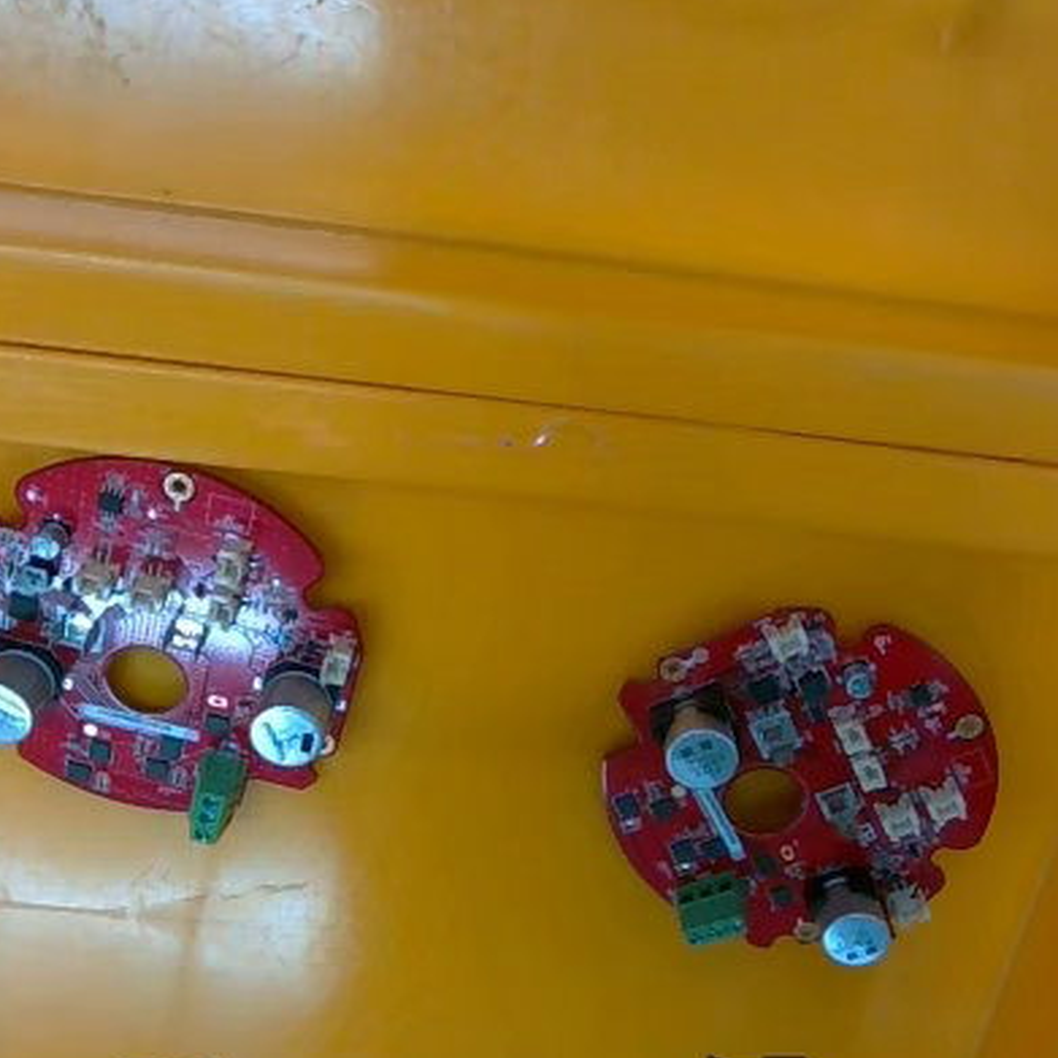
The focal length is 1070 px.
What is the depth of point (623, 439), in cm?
16.8
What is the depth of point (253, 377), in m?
0.16
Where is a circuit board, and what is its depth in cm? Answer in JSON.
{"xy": [883, 756], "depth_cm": 24.7}
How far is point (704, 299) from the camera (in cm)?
19.9
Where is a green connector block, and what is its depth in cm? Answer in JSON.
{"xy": [702, 910], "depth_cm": 26.2}
